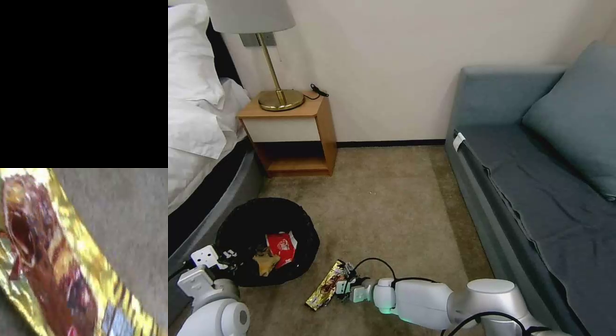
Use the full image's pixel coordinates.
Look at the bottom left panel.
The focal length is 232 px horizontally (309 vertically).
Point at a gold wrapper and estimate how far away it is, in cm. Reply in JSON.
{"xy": [60, 276], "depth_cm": 15.2}
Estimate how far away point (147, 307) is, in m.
0.192
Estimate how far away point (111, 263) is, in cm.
18.2
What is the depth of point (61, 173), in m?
0.178
